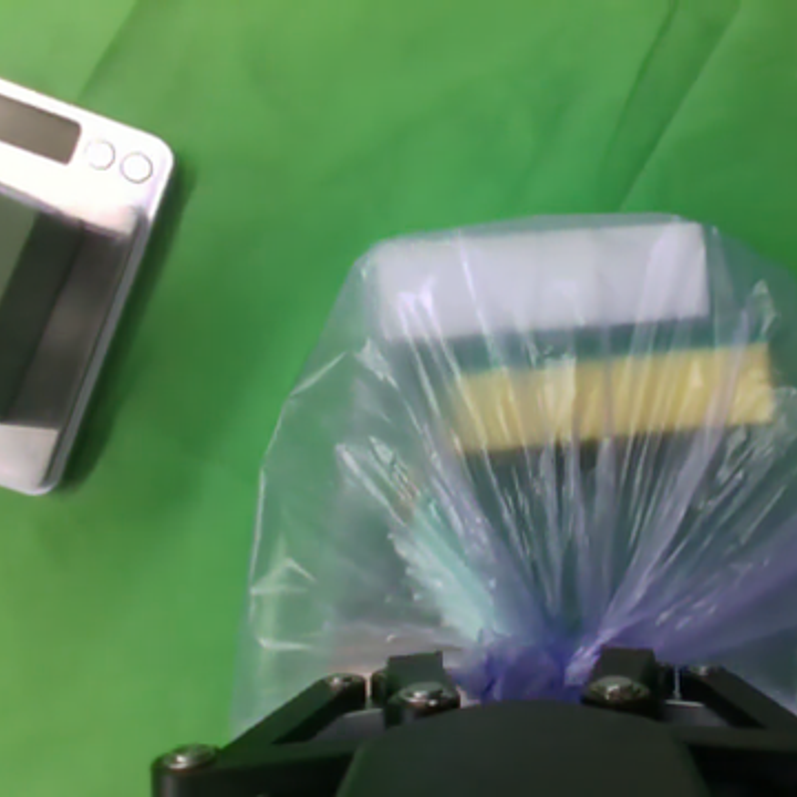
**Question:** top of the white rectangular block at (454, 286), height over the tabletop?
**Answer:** 9.8 cm

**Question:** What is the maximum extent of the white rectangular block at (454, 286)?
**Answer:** 9.9 cm

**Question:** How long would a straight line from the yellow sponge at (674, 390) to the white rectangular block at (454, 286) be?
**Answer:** 6.9 cm

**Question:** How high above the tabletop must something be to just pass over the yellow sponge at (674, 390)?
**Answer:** 12.5 cm

